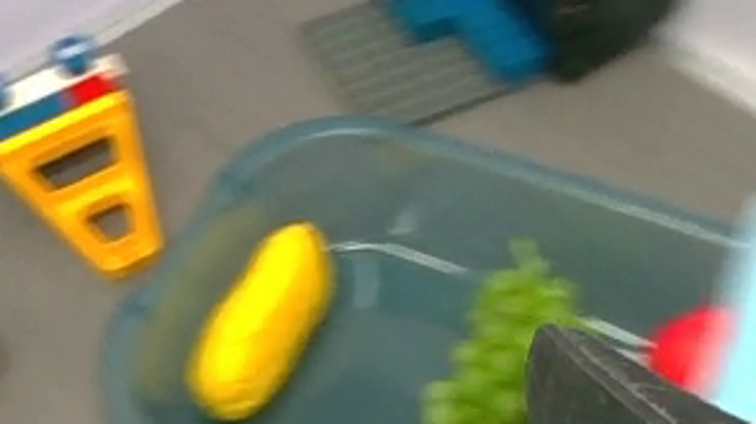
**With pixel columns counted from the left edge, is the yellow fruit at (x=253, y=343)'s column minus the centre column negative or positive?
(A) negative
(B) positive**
A

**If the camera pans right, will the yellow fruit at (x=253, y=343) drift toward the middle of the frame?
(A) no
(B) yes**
A

